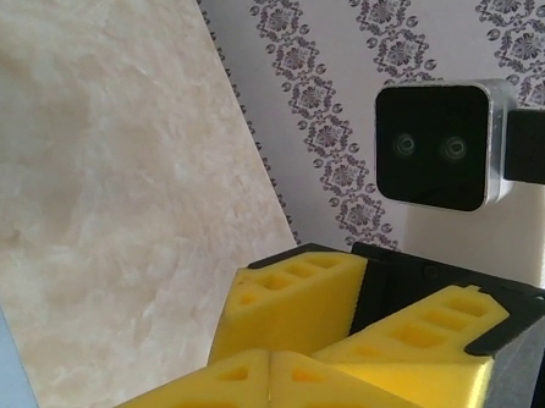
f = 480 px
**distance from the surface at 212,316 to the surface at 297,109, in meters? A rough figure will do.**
0.36

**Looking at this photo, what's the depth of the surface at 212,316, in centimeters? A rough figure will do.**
43

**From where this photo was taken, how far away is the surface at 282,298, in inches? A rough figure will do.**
5

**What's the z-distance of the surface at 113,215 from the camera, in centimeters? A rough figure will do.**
37

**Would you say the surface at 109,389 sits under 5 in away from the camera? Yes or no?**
no

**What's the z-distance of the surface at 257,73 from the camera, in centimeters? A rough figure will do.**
71

